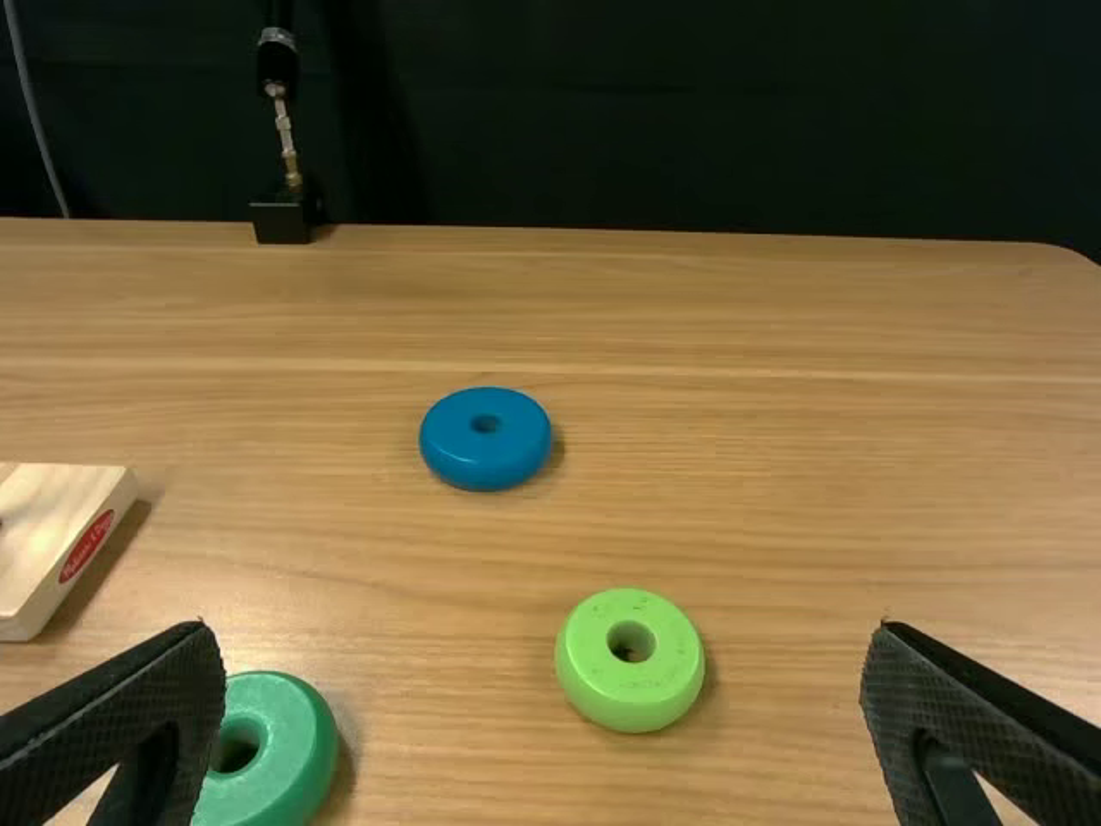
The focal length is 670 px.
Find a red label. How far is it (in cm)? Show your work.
Location: (93, 537)
Edges: (60, 581), (113, 511)
Span in pixels = √((113 - 60)² + (581 - 511)²) = 88 px
Real span ≈ 3.7 cm
Distance = focal length × real span / span in pixels = 670 × 3.7 / 88 = 28.2 cm
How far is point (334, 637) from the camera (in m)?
0.262
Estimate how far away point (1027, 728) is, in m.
0.063
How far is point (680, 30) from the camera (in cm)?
62.6
